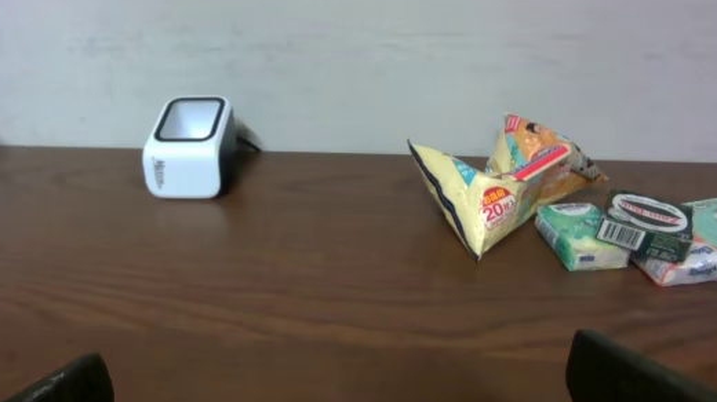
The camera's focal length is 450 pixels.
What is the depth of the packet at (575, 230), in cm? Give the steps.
True size: about 7.3 cm
Opposite edges: (557, 204), (602, 267)
Apparent size = sqrt((602 - 557)^2 + (267 - 204)^2) = 77 px
Distance from the camera = focal length * true size / apparent size = 450 * 7.3 / 77 = 42.7 cm
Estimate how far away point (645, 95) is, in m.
0.521
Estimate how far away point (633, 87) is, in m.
0.518
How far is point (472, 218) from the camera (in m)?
0.402
